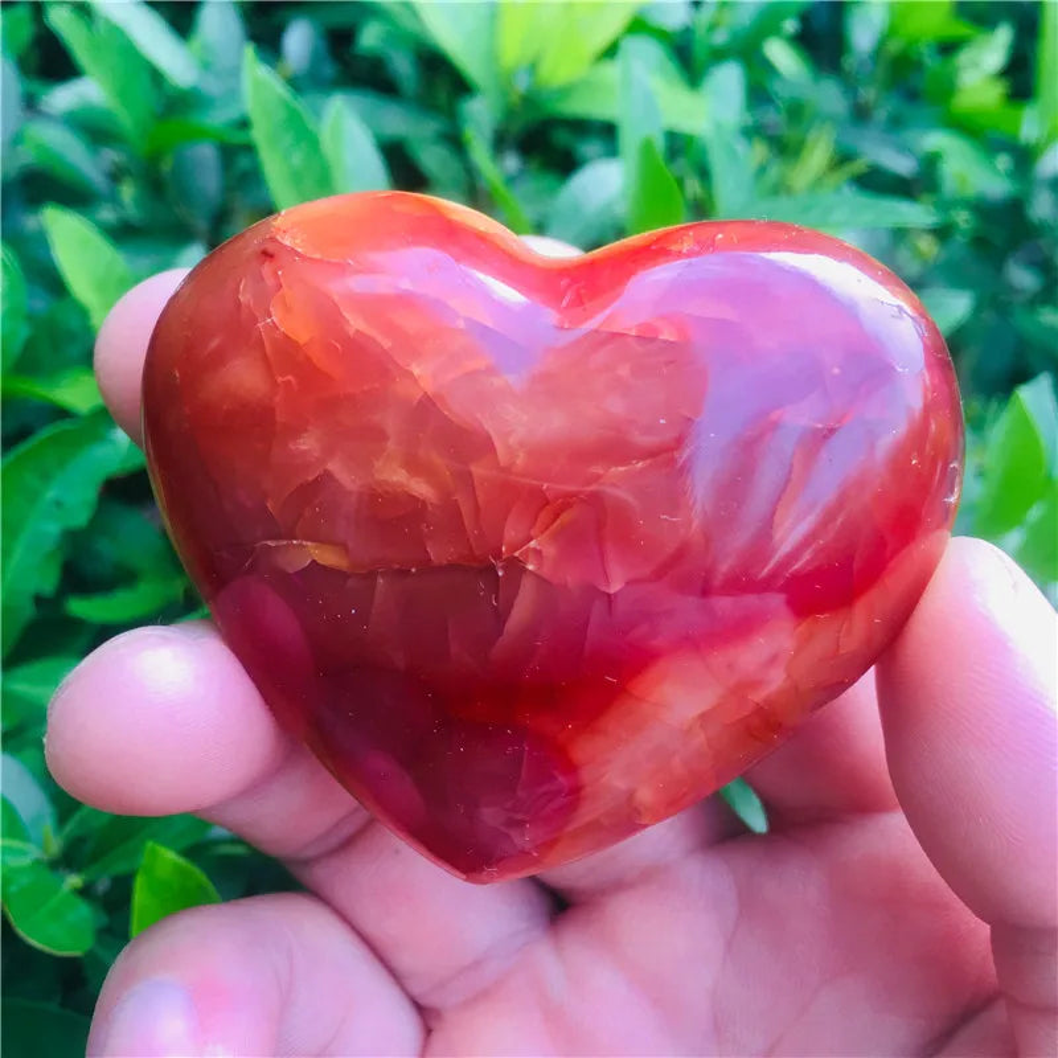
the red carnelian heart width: 70 millimetres
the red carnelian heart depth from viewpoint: 156 millimetres
